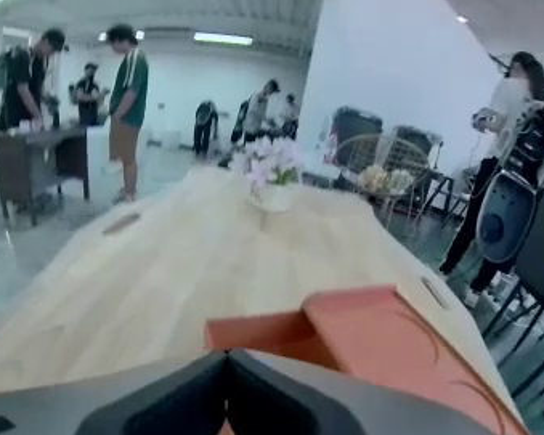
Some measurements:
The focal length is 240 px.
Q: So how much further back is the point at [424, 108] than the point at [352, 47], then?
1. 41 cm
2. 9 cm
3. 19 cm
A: 1.
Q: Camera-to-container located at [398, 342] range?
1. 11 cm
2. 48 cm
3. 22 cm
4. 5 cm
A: 3.
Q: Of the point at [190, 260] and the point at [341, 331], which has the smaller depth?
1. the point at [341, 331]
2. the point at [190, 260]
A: 1.
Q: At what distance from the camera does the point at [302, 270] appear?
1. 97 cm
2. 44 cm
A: 2.
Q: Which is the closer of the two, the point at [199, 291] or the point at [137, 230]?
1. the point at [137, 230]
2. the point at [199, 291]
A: 2.
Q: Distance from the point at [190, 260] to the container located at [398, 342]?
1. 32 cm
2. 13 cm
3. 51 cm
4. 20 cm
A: 1.
